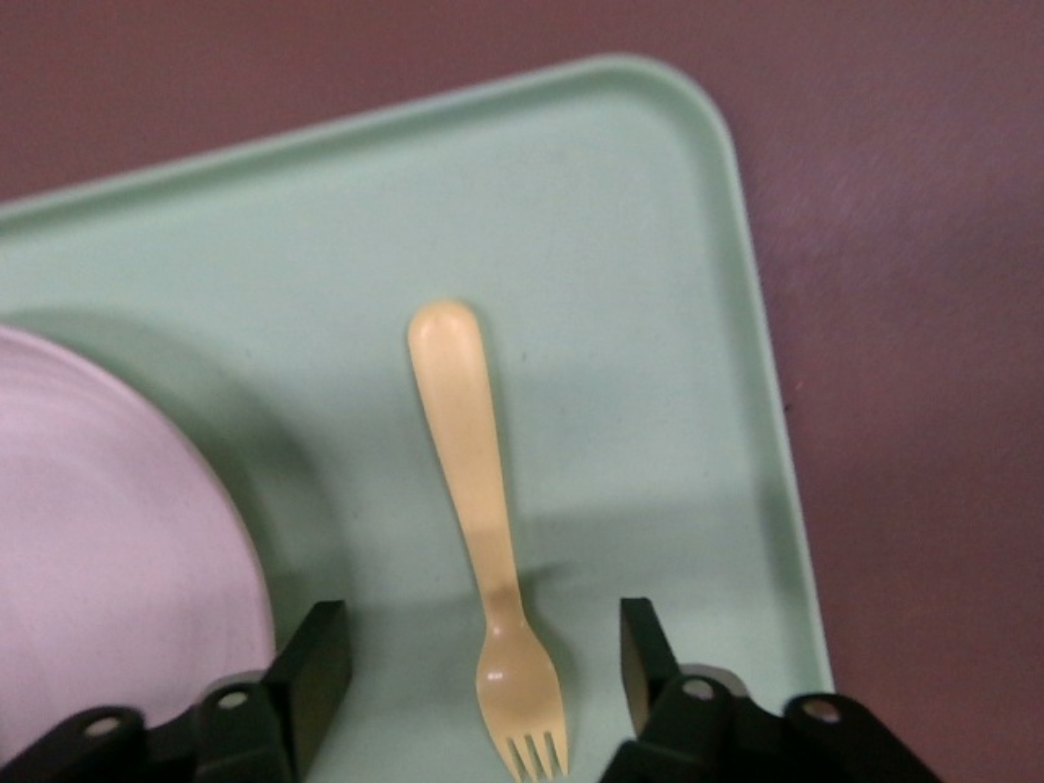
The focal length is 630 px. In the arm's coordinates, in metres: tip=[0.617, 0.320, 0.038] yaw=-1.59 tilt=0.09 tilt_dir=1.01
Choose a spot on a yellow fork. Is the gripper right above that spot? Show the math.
Yellow fork: at (485, 529)
Spot straight below the gripper: (497, 580)
Error right in the picture ≈ -0.003 m
Error up in the picture ≈ 0.016 m
Picture right, in the arm's axes = (cos(yaw), sin(yaw)) = (cos(-1.59), sin(-1.59)) = (-0.019, -1.000)
Picture up, in the arm's axes = (-sin(yaw), cos(yaw)) = (1.000, -0.019)
Move = error right × picture right + error up × picture up = -0.003 × (-0.019, -1.000) + 0.016 × (1.000, -0.019) = (0.016, 0.003) m
Target = tip + move = (0.617, 0.320) + (0.016, 0.003) = (0.633, 0.323) m
Distance to move = √(0.016² + 0.003²) = 0.016 m
Lined up (within 0.02 m)? 0.016 < 0.02, so yes
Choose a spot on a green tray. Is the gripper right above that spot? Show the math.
Green tray: at (637, 294)
Spot straight below the gripper: (497, 580)
Error right in the picture ≈ 0.042 m
Error up in the picture ≈ 0.087 m
Picture right, in the arm's axes = (cos(yaw), sin(yaw)) = (cos(-1.59), sin(-1.59)) = (-0.019, -1.000)
Picture up, in the arm's axes = (-sin(yaw), cos(yaw)) = (1.000, -0.019)
Move = error right × picture right + error up × picture up = 0.042 × (-0.019, -1.000) + 0.087 × (1.000, -0.019) = (0.086, -0.044) m
Target = tip + move = (0.617, 0.320) + (0.086, -0.044) = (0.703, 0.276) m
Distance to move = √(0.086² + (-0.044)²) = 0.097 m
Lined up (within 0.02 m)? 0.097 ≥ 0.02, so no
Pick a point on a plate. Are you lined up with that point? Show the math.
Plate: at (98, 557)
Spot straight below the gripper: (497, 580)
Error right in the picture ≈ -0.129 m
Error up in the picture ≈ 0.006 m
Picture right, in the arm's axes = (cos(yaw), sin(yaw)) = (cos(-1.59), sin(-1.59)) = (-0.019, -1.000)
Picture up, in the arm's axes = (-sin(yaw), cos(yaw)) = (1.000, -0.019)
Move = error right × picture right + error up × picture up = -0.129 × (-0.019, -1.000) + 0.006 × (1.000, -0.019) = (0.008, 0.129) m
Target = tip + move = (0.617, 0.320) + (0.008, 0.129) = (0.625, 0.449) m
Distance to move = √(0.008² + 0.129²) = 0.129 m
Lined up (within 0.02 m)? 0.129 ≥ 0.02, so no
